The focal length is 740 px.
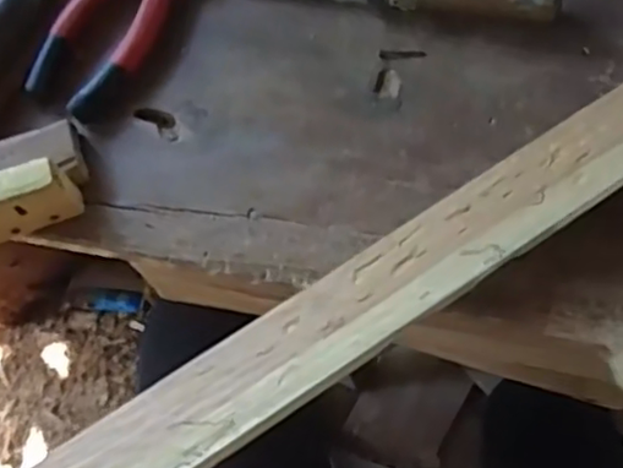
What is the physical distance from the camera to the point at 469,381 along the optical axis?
1097 millimetres

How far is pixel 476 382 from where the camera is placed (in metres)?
1.092

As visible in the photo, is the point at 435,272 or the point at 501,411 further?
the point at 501,411

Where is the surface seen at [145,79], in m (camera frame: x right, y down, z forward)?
(-0.104, -0.098, 0.471)

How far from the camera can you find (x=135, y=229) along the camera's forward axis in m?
0.442

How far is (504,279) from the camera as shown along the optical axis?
398 millimetres

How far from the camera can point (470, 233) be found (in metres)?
0.386

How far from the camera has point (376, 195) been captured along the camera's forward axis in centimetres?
43.0

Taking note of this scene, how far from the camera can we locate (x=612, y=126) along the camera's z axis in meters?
0.401

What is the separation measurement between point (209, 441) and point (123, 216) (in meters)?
0.152

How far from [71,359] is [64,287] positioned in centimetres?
13.0

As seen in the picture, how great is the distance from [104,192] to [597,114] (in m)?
0.296

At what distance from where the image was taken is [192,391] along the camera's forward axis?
0.384 metres

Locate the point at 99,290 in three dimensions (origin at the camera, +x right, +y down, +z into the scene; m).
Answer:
(-0.341, 0.091, 1.250)

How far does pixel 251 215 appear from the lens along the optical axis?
0.437 meters

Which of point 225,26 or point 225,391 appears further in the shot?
point 225,26

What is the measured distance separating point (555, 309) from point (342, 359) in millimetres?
123

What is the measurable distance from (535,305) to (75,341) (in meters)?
0.995

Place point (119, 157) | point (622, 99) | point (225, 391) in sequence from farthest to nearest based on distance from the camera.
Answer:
point (119, 157) → point (622, 99) → point (225, 391)

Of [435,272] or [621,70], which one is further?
[621,70]

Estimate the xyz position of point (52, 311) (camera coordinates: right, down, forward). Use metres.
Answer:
(-0.434, 0.129, 1.305)

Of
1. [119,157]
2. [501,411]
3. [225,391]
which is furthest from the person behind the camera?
[501,411]

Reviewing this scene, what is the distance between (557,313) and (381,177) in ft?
0.413
